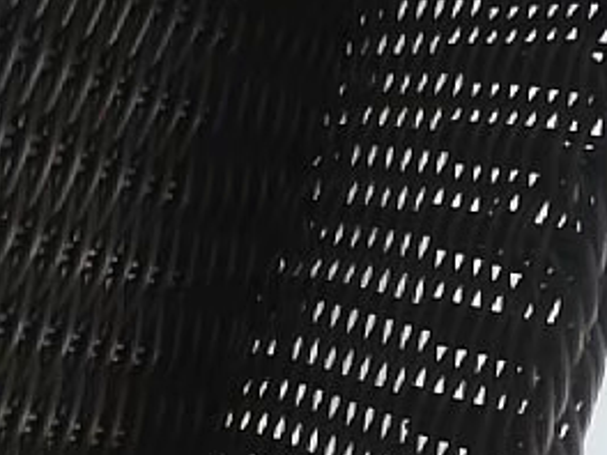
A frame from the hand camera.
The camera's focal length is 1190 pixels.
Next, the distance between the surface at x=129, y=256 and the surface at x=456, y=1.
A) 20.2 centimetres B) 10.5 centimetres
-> B) 10.5 centimetres
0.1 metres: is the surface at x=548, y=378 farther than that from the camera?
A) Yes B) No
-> A) Yes
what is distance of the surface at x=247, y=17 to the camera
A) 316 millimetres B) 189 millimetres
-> A) 316 millimetres
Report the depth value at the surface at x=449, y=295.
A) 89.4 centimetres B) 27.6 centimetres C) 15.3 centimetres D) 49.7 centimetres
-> B) 27.6 centimetres
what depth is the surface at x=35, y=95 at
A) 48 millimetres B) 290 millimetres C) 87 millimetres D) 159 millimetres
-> B) 290 millimetres
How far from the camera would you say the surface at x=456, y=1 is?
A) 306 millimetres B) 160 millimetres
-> A) 306 millimetres
